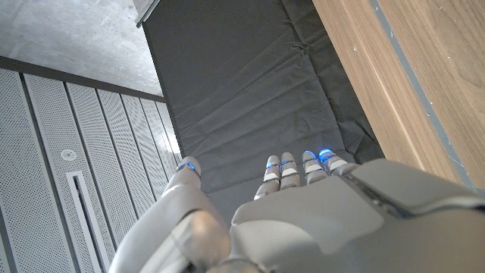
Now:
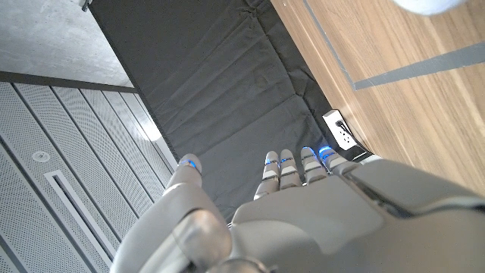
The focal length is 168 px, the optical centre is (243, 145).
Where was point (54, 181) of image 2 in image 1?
[73, 182]
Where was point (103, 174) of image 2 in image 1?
[120, 181]
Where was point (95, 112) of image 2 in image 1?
[128, 118]
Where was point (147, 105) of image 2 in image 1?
[174, 125]
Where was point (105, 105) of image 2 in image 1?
[139, 112]
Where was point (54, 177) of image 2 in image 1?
[74, 177]
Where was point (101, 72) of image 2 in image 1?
[142, 81]
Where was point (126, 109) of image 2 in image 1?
[158, 118]
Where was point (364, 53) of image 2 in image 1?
out of view
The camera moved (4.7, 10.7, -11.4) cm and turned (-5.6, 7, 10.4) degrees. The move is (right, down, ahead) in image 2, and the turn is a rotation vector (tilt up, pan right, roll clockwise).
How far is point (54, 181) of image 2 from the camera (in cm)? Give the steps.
Same point in image 1: (73, 182)
Lens distortion: small
With the camera's turn undone = (73, 182) rotated by (5.6, -7, -10.4) degrees = (41, 204)
Shift in y = 204 - 181 = 23 px
Pixels from centre = 204 - 145 = 59 px
Depth = (focal length · move down - pixels from centre · move ahead) / shift = (168 · 10.7 - 59 · (-11.4)) / 23 = (1797.6 - (-672.6)) / 23 = 2470.2 / 23 = 107.4 cm
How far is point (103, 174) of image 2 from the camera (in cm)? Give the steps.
Same point in image 1: (120, 181)
Lens distortion: small
With the camera's turn undone = (120, 181) rotated by (5.6, -7, -10.4) degrees = (97, 192)
Shift in y = 192 - 174 = 18 px
Pixels from centre = 192 - 145 = 47 px
Depth = (focal length · move down - pixels from centre · move ahead) / shift = (168 · 10.7 - 47 · (-11.4)) / 18 = (1797.6 - (-535.8)) / 18 = 2333.4 / 18 = 129.6 cm
